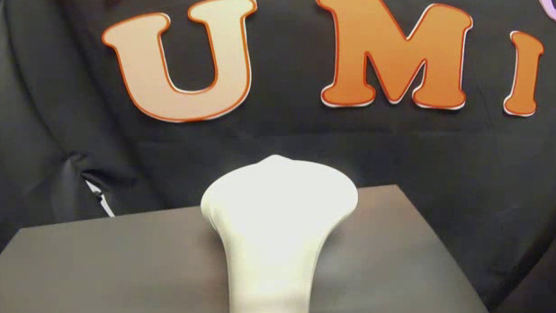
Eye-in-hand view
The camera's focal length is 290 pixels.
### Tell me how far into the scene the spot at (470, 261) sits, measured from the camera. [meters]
About 0.900 m from the camera.

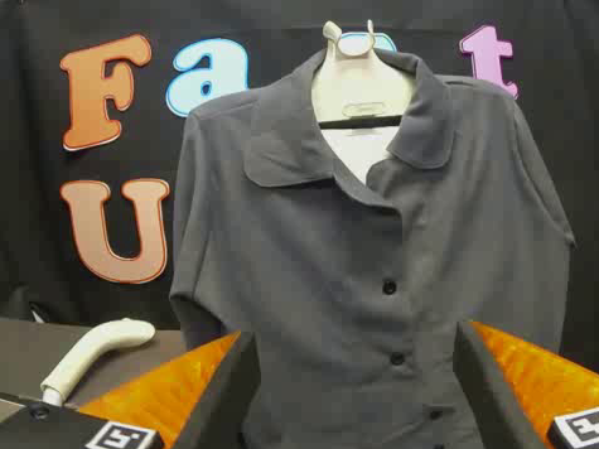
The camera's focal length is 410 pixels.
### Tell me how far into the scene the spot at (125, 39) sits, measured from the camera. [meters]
About 1.069 m from the camera.

